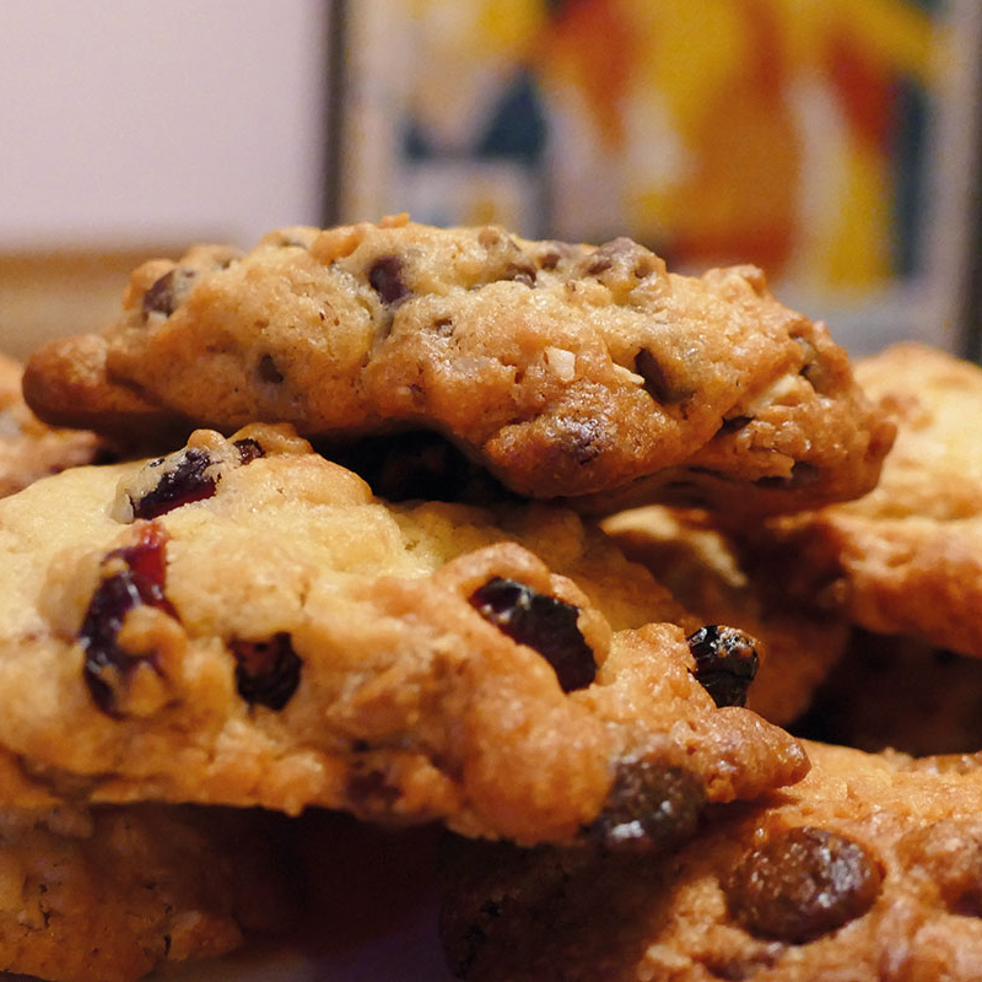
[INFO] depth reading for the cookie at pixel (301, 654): 15.0 cm
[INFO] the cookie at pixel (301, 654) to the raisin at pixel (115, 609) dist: 1.4 cm
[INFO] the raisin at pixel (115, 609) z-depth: 14.9 cm
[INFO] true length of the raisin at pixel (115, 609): 1.3 cm
